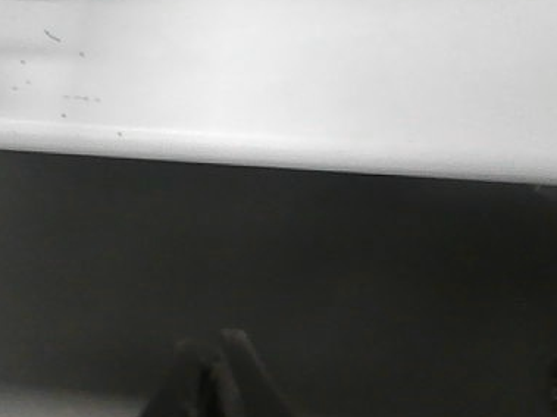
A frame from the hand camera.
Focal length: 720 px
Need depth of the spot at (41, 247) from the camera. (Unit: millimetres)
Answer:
1120 mm or so.
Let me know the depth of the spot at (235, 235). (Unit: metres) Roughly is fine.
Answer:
The depth is 1.13 m.
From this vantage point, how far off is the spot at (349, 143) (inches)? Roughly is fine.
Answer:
I'd say 15 in.
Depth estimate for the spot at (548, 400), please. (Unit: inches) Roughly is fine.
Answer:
42 in, roughly.
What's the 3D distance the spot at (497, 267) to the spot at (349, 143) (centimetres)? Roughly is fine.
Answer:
That's roughly 83 cm.
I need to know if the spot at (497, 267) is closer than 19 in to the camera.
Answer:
No
